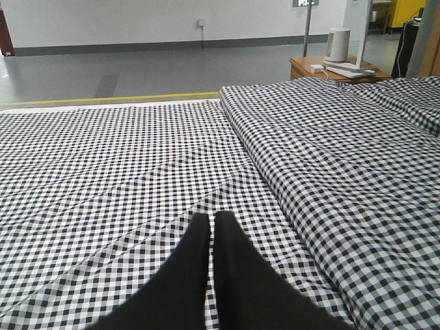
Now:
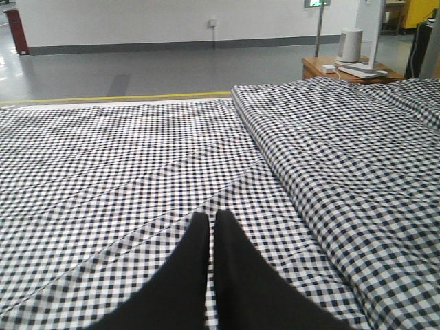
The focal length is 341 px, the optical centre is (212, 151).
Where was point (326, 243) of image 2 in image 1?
[314, 247]
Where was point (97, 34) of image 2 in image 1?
[84, 34]
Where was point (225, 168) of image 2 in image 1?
[212, 171]
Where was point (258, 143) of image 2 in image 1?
[246, 145]
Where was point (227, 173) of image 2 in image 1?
[214, 176]
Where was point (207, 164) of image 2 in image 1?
[194, 168]
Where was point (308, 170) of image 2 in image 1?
[296, 173]
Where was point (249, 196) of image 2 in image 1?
[237, 200]
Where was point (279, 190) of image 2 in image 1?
[267, 193]
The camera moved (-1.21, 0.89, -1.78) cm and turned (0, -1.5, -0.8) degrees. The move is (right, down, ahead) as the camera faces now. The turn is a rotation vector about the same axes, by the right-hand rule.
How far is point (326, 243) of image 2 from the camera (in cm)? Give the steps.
In image 1: (314, 247)
Lens distortion: small
Corrected for the turn = (314, 247) rotated by (0, 1.5, 0.8) degrees = (322, 249)
Disparity in y = 249 - 243 = 6 px, too small to triangulate
Depth by eye ≈ 67.3 cm
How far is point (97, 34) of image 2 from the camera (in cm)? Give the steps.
In image 1: (84, 34)
Lens distortion: small
Corrected for the turn = (84, 34) rotated by (0, 1.5, 0.8) degrees = (96, 33)
Disparity in x = 96 - 97 = -1 px, too small to triangulate
Depth by eye ≈ 449.4 cm
